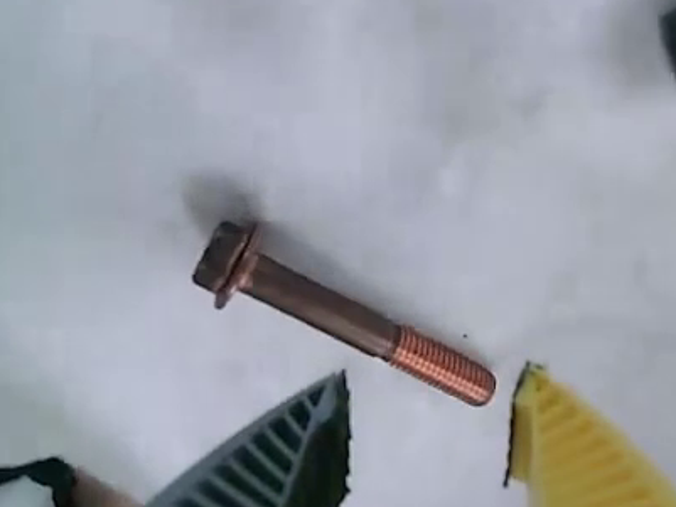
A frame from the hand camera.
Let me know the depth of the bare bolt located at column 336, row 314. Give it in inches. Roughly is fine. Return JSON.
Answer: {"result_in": 7}
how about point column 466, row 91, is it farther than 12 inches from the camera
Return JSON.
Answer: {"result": false}
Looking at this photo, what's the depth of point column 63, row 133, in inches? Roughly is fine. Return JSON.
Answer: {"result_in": 7}
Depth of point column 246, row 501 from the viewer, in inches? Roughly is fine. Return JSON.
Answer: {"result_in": 4}
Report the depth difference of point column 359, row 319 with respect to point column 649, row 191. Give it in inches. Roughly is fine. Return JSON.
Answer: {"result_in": 1}
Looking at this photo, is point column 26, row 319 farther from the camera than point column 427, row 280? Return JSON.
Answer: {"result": true}
